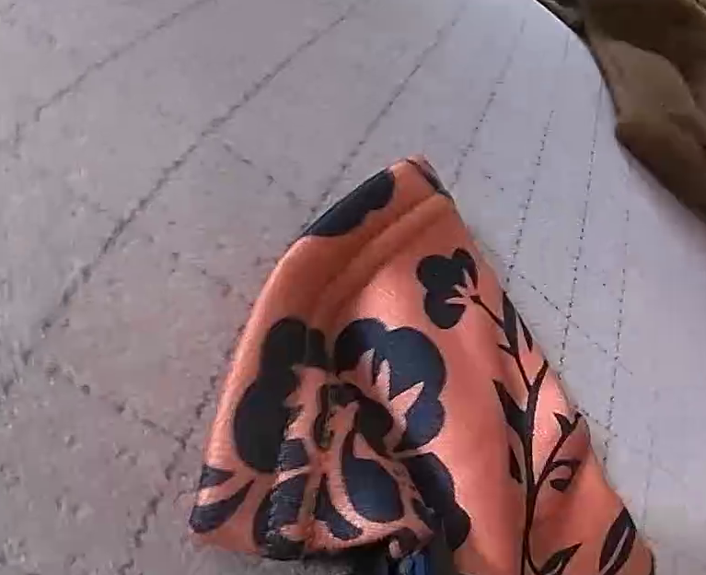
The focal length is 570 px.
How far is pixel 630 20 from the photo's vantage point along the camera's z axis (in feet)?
1.103

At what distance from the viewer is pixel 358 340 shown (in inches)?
5.42

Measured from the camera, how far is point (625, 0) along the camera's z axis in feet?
1.097

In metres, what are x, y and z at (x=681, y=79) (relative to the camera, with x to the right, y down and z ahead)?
(0.227, -0.159, 0.334)

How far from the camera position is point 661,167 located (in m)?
0.329

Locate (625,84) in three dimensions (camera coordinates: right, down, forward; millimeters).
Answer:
(175, -142, 325)

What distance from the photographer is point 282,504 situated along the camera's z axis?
0.352ft

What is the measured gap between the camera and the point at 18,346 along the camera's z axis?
111 millimetres

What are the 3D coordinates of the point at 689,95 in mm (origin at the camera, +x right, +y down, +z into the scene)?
(233, -148, 334)

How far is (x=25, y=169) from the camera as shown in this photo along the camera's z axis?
13.1cm

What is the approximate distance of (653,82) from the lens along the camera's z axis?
1.079 feet

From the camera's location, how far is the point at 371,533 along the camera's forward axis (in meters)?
0.106
